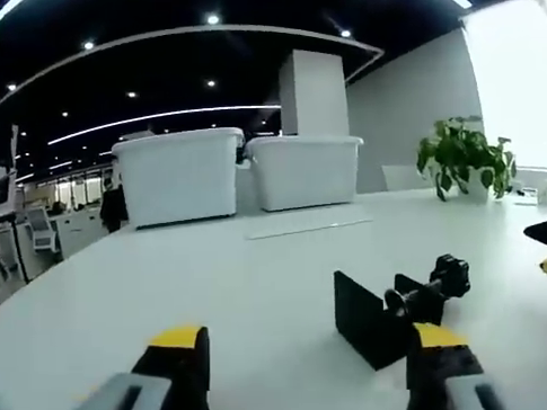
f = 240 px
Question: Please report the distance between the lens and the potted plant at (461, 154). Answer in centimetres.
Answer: Estimated at 60 centimetres.

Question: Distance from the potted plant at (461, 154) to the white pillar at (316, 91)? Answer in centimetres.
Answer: About 264 centimetres, straight-line.

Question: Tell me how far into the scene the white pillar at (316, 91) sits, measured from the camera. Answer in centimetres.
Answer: Its depth is about 288 centimetres.

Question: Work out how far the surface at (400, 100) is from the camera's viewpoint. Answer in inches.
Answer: I'd say 115 inches.

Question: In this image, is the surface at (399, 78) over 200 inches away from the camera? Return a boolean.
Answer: False

